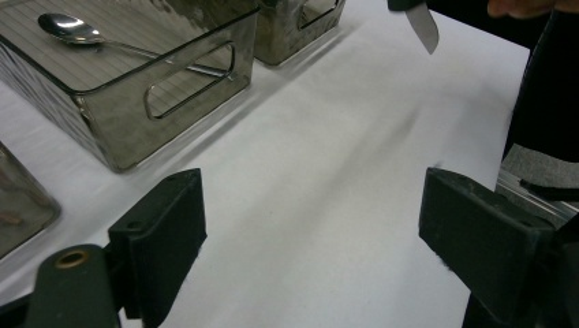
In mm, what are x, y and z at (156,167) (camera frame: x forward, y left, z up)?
(221, 99, -2)

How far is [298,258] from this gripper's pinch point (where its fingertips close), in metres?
0.101

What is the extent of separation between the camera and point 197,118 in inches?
9.67

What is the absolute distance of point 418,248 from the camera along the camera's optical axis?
0.217m

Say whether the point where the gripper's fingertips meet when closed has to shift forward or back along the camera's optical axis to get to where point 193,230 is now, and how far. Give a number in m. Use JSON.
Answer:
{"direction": "back", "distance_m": 0.025}

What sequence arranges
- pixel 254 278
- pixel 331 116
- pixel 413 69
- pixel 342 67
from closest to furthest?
pixel 254 278
pixel 331 116
pixel 342 67
pixel 413 69

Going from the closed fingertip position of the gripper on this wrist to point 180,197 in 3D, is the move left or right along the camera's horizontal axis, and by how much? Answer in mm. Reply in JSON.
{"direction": "left", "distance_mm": 39}

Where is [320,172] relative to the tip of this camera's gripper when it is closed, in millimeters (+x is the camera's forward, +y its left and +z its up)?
(129, -16, 0)

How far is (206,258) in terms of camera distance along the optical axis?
18.8cm

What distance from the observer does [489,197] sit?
77mm

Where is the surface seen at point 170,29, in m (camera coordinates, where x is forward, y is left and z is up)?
(0.319, 0.129, 0.146)

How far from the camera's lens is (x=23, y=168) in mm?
154

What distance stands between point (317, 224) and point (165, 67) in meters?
0.145

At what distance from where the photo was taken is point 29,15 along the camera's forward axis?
294 mm

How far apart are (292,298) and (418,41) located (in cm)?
37.5

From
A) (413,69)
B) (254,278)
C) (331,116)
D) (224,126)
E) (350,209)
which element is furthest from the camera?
(413,69)

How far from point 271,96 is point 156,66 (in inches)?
4.99

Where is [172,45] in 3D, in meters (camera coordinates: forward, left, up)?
(0.304, 0.120, 0.122)

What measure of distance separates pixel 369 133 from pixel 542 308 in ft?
0.741

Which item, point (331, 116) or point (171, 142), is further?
point (331, 116)

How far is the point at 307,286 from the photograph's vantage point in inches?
7.41

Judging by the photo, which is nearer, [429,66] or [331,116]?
[331,116]

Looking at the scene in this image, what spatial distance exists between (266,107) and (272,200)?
0.098 m

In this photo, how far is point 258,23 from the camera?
28.3cm

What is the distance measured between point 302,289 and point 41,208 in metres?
0.163

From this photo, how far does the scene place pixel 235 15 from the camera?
0.826ft

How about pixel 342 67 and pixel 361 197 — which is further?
pixel 342 67
